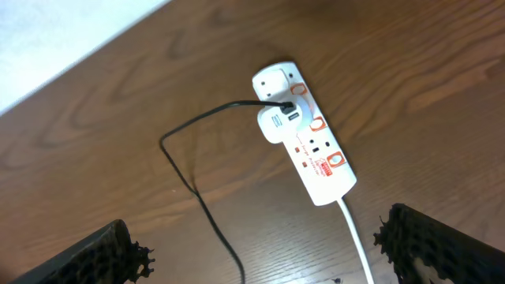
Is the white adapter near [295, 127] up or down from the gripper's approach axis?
down
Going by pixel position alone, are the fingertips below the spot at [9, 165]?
yes
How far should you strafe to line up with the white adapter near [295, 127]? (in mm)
right: 57 mm
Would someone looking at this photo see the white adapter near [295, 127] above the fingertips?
yes
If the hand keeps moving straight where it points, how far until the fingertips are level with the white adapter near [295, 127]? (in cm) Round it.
24 cm
